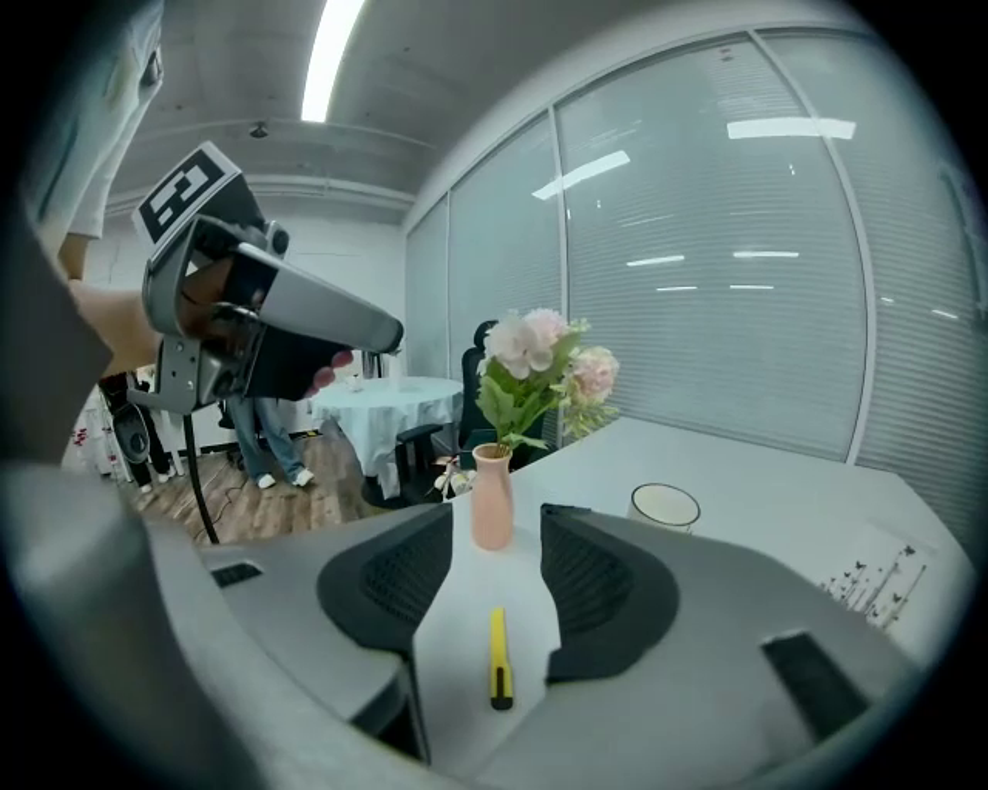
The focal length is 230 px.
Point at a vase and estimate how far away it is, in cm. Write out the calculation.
Position in the image: (491, 525)
Edges: (471, 496), (511, 496)
Size in pixels = 511 - 471 = 40 px
Real size ≈ 4.8 cm
Distance = focal length · real size / size in pixels = 230 · 4.8 / 40 = 27.6 cm
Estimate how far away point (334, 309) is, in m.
0.10
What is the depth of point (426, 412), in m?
1.15
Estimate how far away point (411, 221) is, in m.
2.29
